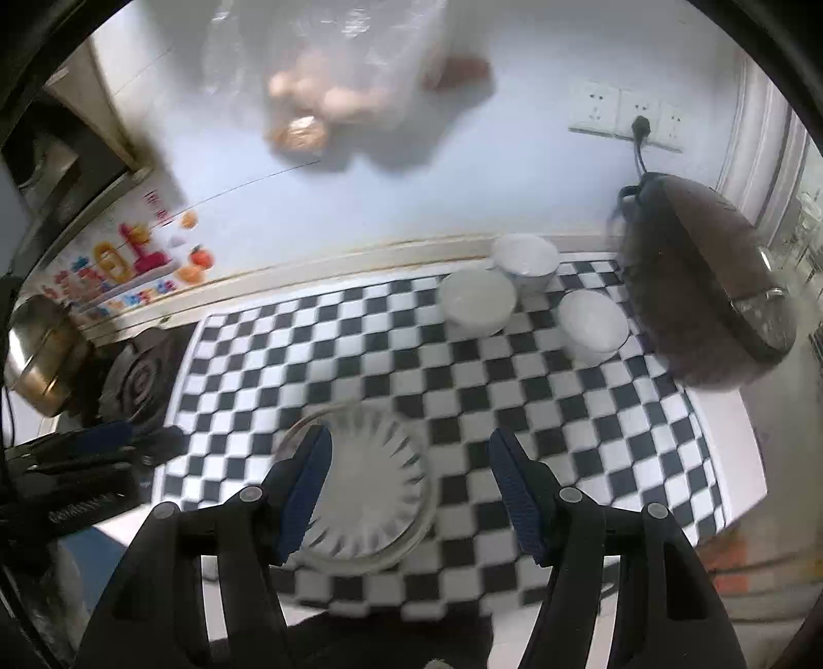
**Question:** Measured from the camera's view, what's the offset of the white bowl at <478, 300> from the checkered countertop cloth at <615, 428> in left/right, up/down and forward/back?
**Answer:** 17.4 cm left, then 16.8 cm up, then 7.7 cm forward

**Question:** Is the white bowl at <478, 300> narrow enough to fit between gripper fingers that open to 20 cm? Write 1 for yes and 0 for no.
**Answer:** 1

